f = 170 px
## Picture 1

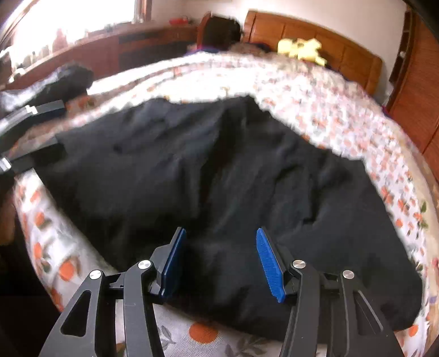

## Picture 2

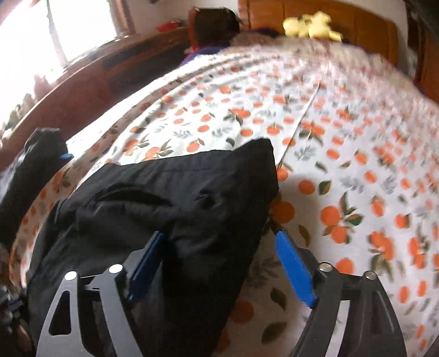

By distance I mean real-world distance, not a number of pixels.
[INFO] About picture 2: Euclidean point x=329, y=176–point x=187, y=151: 20.7 cm
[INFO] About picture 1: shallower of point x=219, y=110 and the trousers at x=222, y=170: the trousers at x=222, y=170
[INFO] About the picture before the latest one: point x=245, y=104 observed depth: 26.1 cm
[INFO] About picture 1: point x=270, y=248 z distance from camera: 8.8 cm
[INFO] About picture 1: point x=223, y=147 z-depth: 19.7 cm
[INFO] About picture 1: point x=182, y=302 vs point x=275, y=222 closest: point x=182, y=302
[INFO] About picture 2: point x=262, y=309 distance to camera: 11.6 cm
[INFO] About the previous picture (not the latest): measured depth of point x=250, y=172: 18.6 cm
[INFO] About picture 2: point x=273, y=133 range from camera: 26.2 cm
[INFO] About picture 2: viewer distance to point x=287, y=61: 55.9 cm
